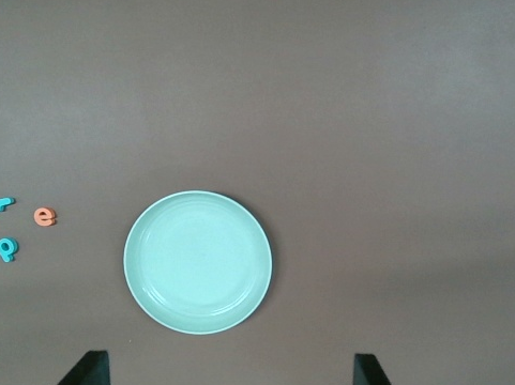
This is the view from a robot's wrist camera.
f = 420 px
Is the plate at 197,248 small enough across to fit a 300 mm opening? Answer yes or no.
Yes.
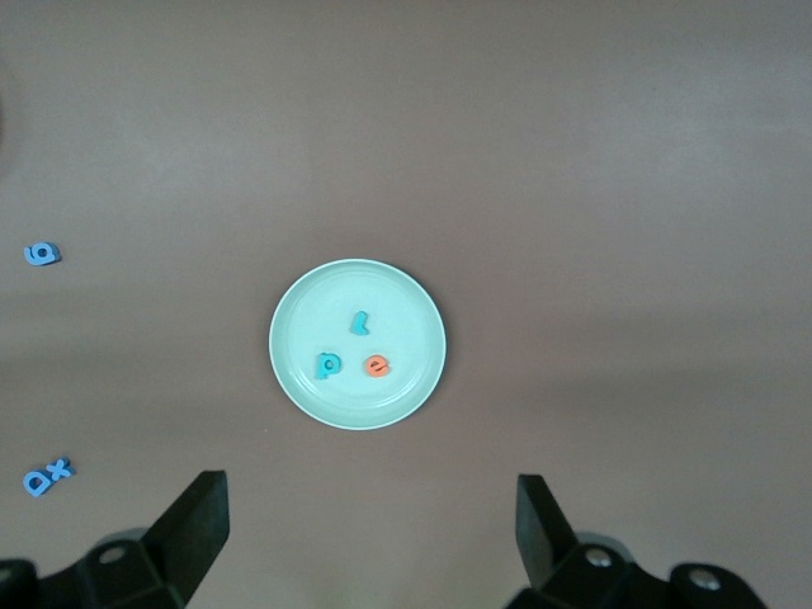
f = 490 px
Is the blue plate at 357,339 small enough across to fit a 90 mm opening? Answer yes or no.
No.
